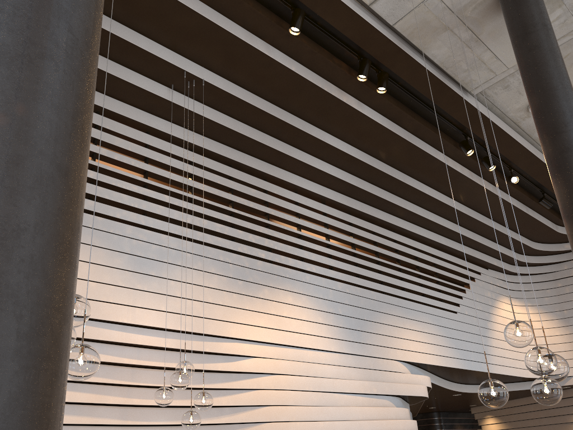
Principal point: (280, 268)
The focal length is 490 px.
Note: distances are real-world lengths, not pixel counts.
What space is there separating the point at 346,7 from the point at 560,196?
287 centimetres

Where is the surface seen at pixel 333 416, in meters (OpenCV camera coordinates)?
(0.65, 1.83, 6.09)

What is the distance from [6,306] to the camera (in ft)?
2.47

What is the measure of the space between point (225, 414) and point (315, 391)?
1306 mm

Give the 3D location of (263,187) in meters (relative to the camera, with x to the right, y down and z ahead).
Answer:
(-0.24, -1.11, 6.76)

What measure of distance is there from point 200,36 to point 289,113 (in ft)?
5.25

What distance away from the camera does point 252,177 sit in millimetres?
6685

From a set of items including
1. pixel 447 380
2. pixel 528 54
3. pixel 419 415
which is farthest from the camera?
pixel 419 415

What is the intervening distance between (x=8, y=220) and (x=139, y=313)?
420cm

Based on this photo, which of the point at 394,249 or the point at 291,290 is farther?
the point at 394,249

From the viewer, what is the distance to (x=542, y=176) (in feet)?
28.4

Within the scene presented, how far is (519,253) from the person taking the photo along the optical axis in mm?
11154

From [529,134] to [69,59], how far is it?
827cm

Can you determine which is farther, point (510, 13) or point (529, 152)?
point (529, 152)

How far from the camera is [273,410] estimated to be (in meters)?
5.65

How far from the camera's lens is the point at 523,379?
10.8 m

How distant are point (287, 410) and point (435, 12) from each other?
473 cm

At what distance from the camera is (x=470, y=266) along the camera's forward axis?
33.8 ft

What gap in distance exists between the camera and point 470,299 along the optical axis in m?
9.78

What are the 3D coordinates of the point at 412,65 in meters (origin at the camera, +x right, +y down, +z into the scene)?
(1.60, -2.46, 6.00)

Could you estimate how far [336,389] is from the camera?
6370 mm

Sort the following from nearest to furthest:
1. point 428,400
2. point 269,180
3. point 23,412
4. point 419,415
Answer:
point 23,412 < point 269,180 < point 428,400 < point 419,415

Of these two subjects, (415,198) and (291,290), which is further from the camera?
(415,198)
